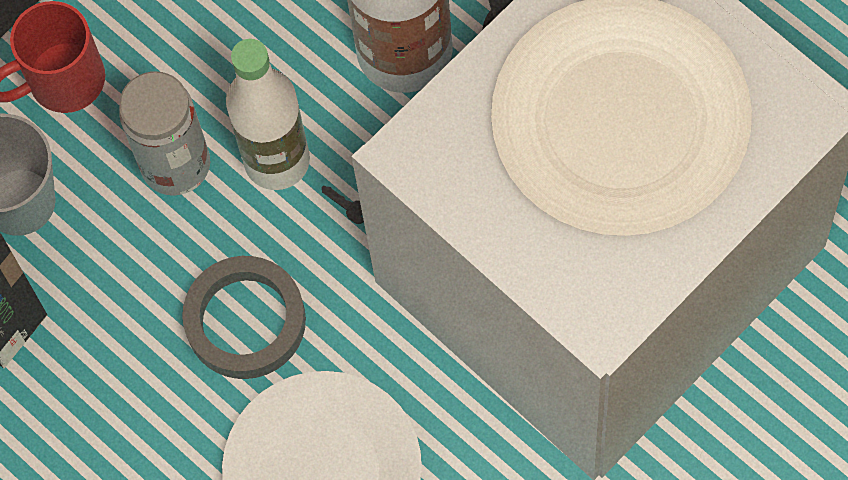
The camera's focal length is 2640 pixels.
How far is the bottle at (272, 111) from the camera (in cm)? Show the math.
True span ≈ 5.9 cm
Opposite edges: (231, 123), (297, 104)
Span in pixels = sqrt((297 - 231)^2 + (123 - 104)^2) = 69 px
Distance = focal length * true span / span in pixels = 2640 * 5.9 / 69 = 225.7 cm
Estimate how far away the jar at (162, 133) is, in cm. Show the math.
True span ≈ 6.2 cm
Opposite edges: (130, 146), (197, 120)
Span in pixels = sqrt((197 - 130)^2 + (146 - 120)^2) = 72 px
Distance = focal length * true span / span in pixels = 2640 * 6.2 / 72 = 227.3 cm
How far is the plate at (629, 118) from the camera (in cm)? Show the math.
True span ≈ 19.9 cm
Opposite edges: (491, 118), (750, 118)
Span in pixels = 750 - 491 = 259 px
Distance = focal length * true span / span in pixels = 2640 * 19.9 / 259 = 202.8 cm
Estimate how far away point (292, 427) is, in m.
2.287
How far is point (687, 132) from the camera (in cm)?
203.8
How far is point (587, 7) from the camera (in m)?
2.065
